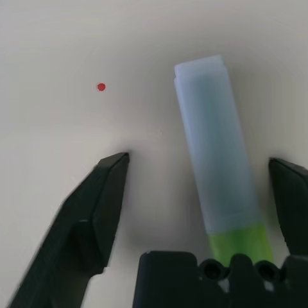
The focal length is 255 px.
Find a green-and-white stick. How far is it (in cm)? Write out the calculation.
Pixel: (219, 160)
Endpoints: (193, 169), (247, 156)
Size in the image = √((247 − 193)² + (169 − 156)²) = 56 px
True size ≈ 2.5 cm
Depth = focal length × true size / size in the image = 255 × 2.5 / 56 = 11.4 cm
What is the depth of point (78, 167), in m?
0.122
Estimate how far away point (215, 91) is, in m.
0.112
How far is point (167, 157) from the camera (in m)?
0.119
